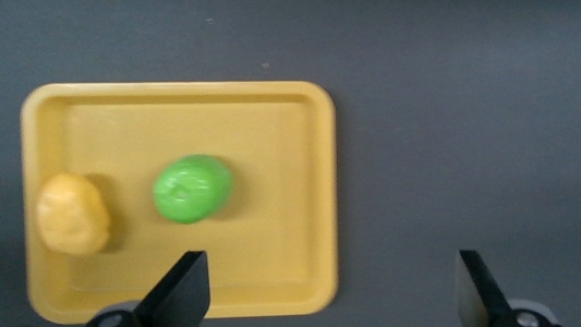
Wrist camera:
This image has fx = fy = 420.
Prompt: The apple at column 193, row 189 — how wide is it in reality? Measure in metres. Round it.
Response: approx. 0.08 metres

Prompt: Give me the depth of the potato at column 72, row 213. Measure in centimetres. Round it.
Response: approx. 43 centimetres

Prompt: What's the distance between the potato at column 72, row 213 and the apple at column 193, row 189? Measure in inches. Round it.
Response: approx. 5 inches

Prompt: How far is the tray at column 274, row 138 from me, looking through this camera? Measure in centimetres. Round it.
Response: approx. 49 centimetres

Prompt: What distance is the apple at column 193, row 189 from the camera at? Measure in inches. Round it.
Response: approx. 17 inches

